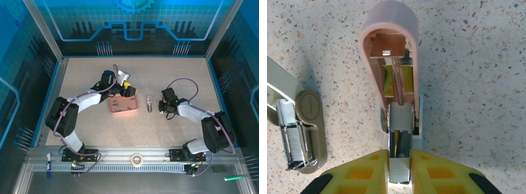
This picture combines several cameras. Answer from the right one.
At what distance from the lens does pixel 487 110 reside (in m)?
0.110

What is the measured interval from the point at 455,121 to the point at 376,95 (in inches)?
2.43

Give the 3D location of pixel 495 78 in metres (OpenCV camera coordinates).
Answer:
(0.068, -0.014, 0.109)

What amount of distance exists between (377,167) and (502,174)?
9.4 cm

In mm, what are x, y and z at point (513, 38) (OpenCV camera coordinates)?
(79, -41, 107)

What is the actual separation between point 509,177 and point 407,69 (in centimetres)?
10.5

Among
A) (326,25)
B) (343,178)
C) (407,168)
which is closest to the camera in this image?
(343,178)

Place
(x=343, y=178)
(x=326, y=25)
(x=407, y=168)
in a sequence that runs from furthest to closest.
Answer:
(x=326, y=25) → (x=407, y=168) → (x=343, y=178)

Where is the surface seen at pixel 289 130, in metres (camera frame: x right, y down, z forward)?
(-0.079, 0.023, 0.115)

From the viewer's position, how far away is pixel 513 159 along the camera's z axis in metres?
0.108

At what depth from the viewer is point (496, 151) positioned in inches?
4.32

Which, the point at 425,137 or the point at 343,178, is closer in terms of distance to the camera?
the point at 343,178

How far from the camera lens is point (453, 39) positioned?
113 millimetres

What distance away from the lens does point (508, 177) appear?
0.109m

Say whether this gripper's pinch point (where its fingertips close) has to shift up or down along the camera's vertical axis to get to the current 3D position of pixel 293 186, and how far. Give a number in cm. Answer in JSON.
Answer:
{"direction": "down", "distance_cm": 4.2}

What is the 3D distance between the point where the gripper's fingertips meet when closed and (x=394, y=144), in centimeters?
1.0

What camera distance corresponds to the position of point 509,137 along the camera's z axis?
0.355 feet

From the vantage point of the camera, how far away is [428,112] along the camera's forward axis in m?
0.117

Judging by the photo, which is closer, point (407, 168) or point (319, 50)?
point (407, 168)

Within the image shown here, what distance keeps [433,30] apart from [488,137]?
0.086 meters

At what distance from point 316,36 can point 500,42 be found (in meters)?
0.141

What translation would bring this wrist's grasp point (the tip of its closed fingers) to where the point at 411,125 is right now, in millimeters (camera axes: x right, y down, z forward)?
(7, -18, 5)

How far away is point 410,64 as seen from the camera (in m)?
0.071

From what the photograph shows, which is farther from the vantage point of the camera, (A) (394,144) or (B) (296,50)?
(B) (296,50)

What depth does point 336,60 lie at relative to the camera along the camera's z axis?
5.04 inches

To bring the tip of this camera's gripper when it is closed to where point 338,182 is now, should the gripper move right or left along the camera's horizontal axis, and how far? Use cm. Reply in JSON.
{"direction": "left", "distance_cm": 2.3}
